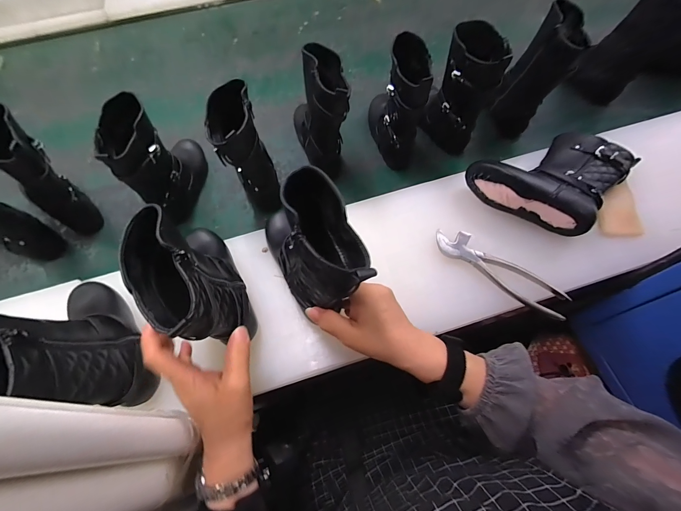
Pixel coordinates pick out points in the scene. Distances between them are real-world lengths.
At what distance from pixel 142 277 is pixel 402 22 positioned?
997mm

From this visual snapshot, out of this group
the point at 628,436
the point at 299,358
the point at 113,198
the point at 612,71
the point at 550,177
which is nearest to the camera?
the point at 628,436

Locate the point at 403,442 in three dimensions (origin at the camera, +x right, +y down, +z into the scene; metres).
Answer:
(0.097, 0.290, 0.483)

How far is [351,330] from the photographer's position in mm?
335

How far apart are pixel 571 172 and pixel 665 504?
424 mm

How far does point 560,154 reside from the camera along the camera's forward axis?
1.722 feet

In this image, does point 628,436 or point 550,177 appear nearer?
point 628,436

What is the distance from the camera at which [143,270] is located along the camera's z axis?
26.7cm

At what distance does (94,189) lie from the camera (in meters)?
0.61

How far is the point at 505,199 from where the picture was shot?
48.2cm

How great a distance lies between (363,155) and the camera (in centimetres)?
64.4

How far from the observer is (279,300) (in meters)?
0.44

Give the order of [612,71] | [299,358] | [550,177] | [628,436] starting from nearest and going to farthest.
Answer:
[628,436] → [299,358] → [550,177] → [612,71]

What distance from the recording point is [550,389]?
32.8 centimetres

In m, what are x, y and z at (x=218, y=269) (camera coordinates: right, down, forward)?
(-0.147, 0.016, 0.369)

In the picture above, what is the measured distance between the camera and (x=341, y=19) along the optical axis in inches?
35.30

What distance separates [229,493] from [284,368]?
152mm

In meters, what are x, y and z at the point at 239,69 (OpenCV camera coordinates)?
(-0.258, -0.473, 0.788)

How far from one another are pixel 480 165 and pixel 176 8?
102.1cm

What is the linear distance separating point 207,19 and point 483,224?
3.220 ft

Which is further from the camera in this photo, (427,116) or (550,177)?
(427,116)

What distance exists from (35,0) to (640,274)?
167.8 centimetres

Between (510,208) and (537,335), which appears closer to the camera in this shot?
(510,208)
